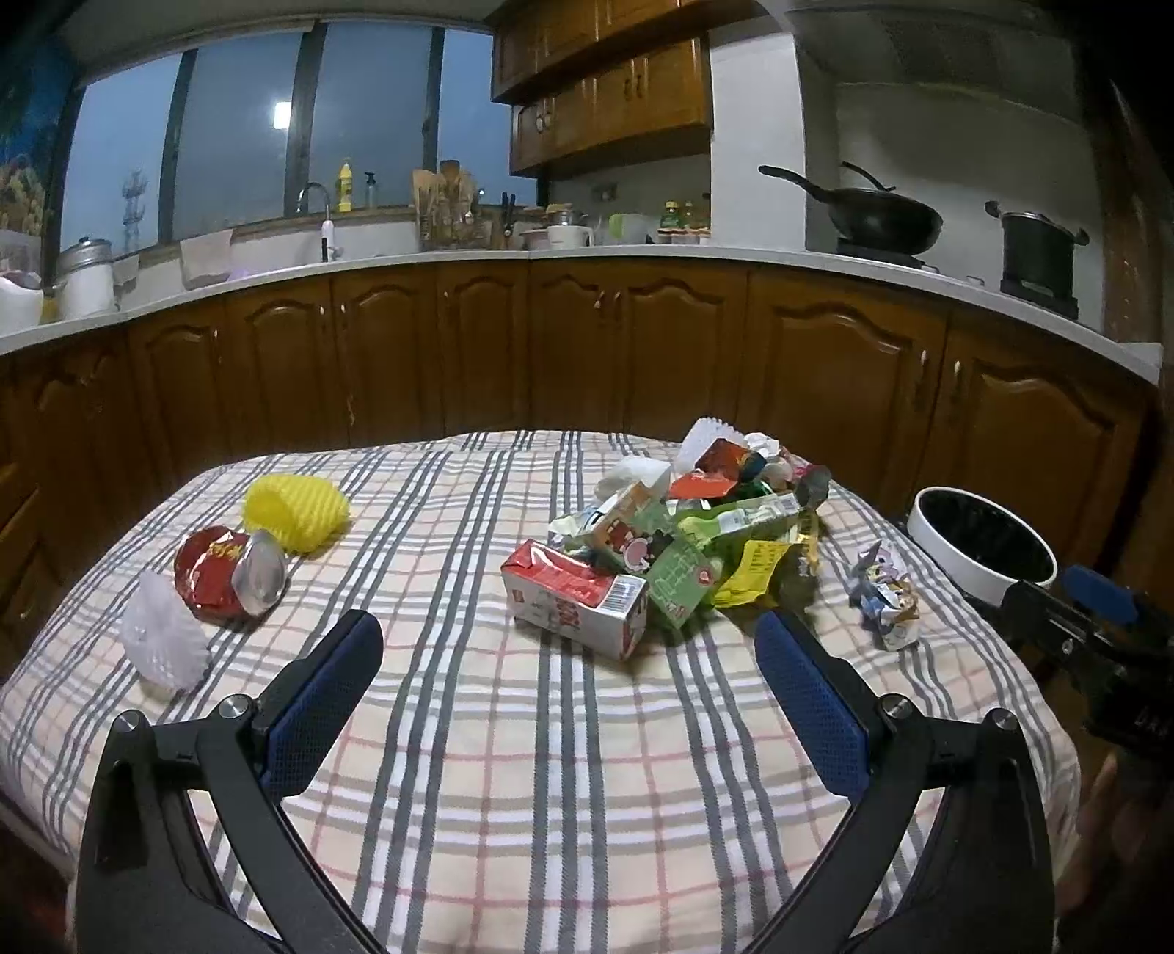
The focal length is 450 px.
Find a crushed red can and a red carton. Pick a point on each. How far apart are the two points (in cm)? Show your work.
Crushed red can: pixel (230, 574), depth ~ 25.3 cm
Red carton: pixel (560, 594), depth ~ 25.2 cm
Difference in the image plane ~ 23.6 cm
Depth difference = 25.3 - 25.2 = 0.1 cm
Straight-line distance = sqrt(difference in the image plane**2 + depth difference**2) = sqrt(23.6**2 + 0.1**2) = 23.6 cm
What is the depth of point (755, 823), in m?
0.151
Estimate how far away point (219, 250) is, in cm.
121.5
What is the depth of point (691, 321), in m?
1.042
